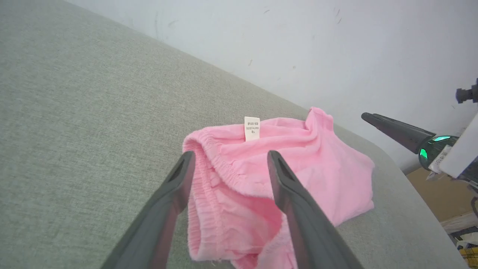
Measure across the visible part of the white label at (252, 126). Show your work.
Real size ≈ 2.5 cm
Edge pixels: (252, 117), (252, 140)
Size in pixels = 140 - 117 = 23 px
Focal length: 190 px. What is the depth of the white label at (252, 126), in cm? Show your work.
Depth = focal length · real size / size in pixels = 190 · 2.5 / 23 = 20.7 cm
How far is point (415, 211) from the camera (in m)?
0.37
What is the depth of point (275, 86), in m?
0.60
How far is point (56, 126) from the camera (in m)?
0.15
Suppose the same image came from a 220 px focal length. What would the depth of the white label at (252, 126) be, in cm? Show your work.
Depth = focal length · real size / size in pixels = 220 · 2.5 / 23 = 23.9 cm
